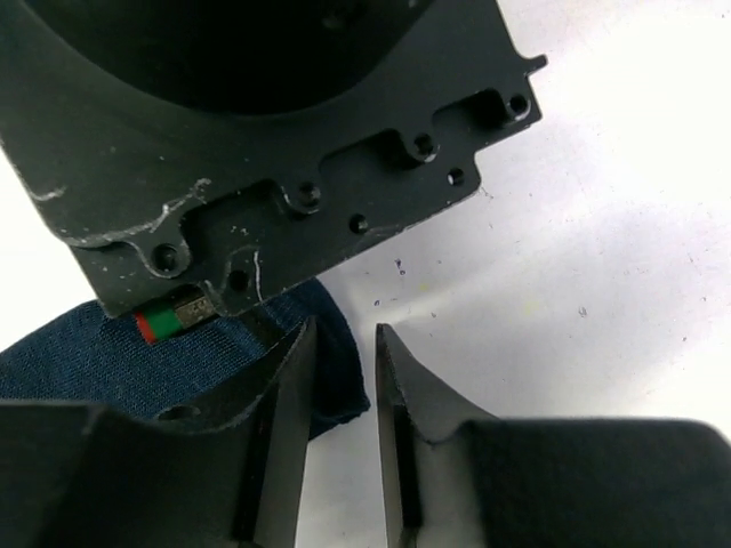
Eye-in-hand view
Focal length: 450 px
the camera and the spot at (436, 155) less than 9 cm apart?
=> Yes
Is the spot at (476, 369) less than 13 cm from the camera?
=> No
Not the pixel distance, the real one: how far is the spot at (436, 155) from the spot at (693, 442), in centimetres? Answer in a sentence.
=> It's about 5.4 cm.
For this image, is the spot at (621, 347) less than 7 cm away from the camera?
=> No
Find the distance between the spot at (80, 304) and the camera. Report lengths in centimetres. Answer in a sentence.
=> I'd estimate 15.1 cm.
